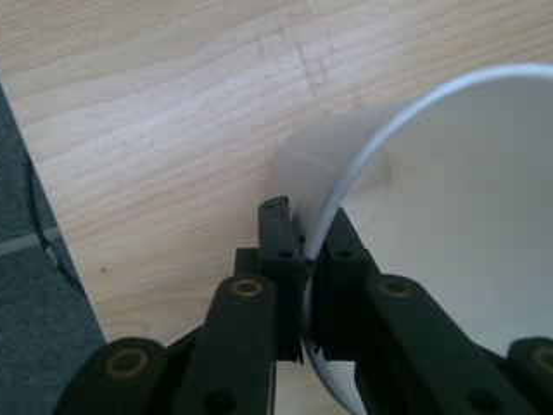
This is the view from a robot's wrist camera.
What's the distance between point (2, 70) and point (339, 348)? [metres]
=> 0.203 metres
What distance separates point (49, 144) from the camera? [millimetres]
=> 184 millimetres
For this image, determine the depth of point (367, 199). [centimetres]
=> 20.9 centimetres
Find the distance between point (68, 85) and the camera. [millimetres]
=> 183 millimetres
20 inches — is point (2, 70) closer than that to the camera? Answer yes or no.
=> yes
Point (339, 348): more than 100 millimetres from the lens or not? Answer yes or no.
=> no
